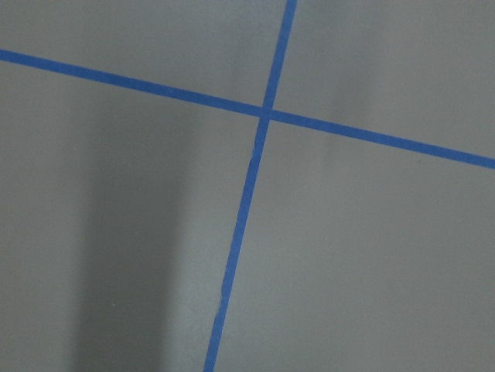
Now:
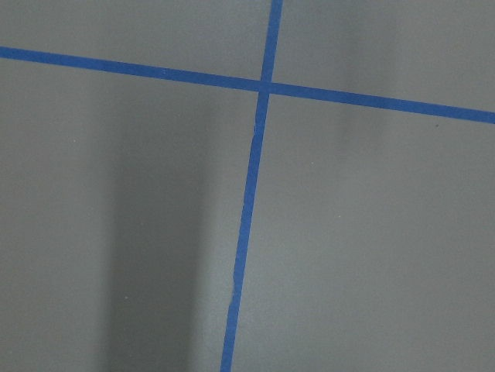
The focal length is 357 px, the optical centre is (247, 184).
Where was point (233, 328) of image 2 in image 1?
[217, 338]
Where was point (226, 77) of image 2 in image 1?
[230, 101]
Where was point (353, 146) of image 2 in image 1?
[342, 174]
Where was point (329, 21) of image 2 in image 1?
[329, 58]
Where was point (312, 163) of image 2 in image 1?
[303, 187]
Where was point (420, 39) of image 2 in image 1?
[409, 82]
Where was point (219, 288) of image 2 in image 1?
[207, 300]
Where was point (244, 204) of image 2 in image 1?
[238, 221]
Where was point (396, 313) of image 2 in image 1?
[370, 332]
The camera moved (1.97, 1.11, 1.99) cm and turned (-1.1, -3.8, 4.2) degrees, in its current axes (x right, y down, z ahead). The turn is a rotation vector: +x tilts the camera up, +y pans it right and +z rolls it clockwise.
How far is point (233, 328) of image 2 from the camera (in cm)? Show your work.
Match in image 1: (217, 338)
Lens distortion: small
Without the rotation = (217, 338) rotated by (1.1, 3.8, -4.2) degrees = (252, 330)
Disparity in x = 252 − 233 = 19 px
Pixels from centre = 252 − 247 = 5 px
Depth = (focal length × move right − pixels from centre × move ahead) / disparity = (357 × 1.97 − 5 × 1.99) / 19 = (703.29 − 9.95) / 19 = 693.34 / 19 = 36.5 cm
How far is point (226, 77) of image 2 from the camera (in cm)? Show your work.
Match in image 1: (230, 101)
Lens distortion: small
Without the rotation = (230, 101) rotated by (1.1, 3.8, -4.2) degrees = (247, 94)
Disparity in x = 247 − 226 = 21 px
Pixels from centre = 247 − 247 = 0 px
Depth = (focal length × move right − pixels from centre × move ahead) / disparity = (357 × 1.97 − 0 × 1.99) / 21 = (703.29 − 0) / 21 = 703.29 / 21 = 33.5 cm
